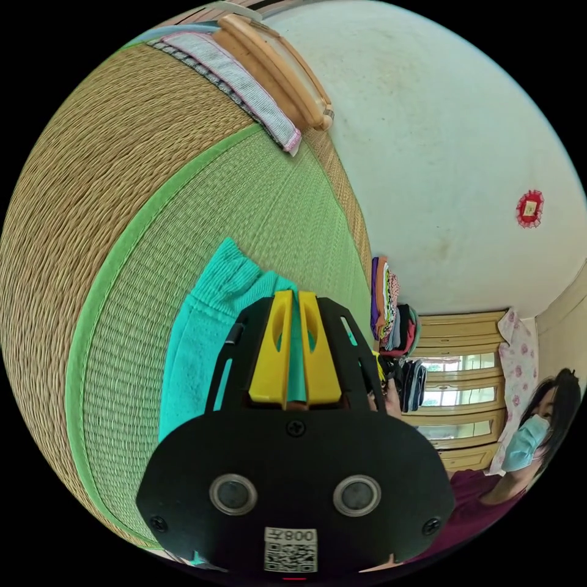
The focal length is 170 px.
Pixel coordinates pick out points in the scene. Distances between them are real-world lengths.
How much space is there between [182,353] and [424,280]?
5.522 ft

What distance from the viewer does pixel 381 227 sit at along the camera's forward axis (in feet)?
3.059

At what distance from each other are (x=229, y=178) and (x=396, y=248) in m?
1.190

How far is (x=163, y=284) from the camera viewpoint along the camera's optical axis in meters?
0.110

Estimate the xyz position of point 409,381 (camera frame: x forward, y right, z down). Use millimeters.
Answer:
(1244, 1021, 772)

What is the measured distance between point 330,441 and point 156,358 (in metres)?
0.132

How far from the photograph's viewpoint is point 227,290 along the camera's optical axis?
0.522 ft

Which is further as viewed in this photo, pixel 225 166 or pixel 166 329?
pixel 225 166

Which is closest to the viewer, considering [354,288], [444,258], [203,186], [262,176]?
[203,186]

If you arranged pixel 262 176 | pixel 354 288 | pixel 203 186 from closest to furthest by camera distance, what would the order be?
pixel 203 186 → pixel 262 176 → pixel 354 288

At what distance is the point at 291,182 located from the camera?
28.0cm

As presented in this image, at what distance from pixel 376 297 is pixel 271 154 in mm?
1011

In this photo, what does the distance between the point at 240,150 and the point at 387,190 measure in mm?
827

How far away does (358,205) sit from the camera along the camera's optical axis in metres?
0.803

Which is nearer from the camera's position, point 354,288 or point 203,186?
point 203,186

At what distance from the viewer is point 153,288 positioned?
10.2cm

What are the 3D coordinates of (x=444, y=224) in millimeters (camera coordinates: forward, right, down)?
(737, 878, -429)

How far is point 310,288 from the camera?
336mm

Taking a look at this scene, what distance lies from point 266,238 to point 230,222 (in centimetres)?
6.3

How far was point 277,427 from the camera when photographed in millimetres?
46

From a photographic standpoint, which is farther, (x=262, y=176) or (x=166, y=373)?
(x=262, y=176)

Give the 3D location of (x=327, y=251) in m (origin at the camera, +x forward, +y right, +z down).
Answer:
(0.421, 0.077, -0.116)

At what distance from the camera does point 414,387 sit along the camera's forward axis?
119.6 centimetres
